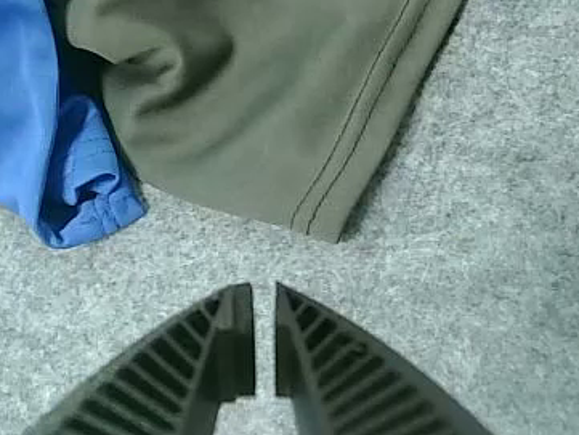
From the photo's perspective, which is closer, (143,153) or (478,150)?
(478,150)

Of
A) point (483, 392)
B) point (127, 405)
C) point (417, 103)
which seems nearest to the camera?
point (127, 405)

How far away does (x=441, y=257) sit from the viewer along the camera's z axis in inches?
10.46

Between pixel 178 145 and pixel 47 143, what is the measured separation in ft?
0.171

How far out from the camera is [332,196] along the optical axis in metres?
0.267

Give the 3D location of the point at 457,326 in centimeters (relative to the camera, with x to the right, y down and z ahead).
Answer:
(6.0, 3.9, 25.9)

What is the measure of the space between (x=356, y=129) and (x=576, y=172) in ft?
0.264

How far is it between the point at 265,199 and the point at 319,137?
3.2 centimetres

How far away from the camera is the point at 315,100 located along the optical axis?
0.911 feet

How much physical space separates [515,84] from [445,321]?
9.3 centimetres

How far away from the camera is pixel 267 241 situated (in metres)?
0.286

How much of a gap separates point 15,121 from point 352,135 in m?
0.139

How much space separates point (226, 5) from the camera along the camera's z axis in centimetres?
29.4

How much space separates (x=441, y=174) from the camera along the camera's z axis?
27.2cm

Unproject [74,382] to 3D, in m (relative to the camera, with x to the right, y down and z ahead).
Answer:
(-0.087, 0.066, 0.297)

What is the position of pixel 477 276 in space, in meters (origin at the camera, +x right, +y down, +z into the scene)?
(0.067, 0.021, 0.261)

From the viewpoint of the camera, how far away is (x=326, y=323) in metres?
0.124

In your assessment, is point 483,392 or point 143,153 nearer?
point 483,392

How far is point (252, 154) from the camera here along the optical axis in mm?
283

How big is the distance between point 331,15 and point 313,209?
0.079 m

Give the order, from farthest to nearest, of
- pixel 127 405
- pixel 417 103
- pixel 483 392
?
1. pixel 417 103
2. pixel 483 392
3. pixel 127 405

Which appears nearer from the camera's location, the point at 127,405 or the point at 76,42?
the point at 127,405

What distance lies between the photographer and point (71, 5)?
284 mm
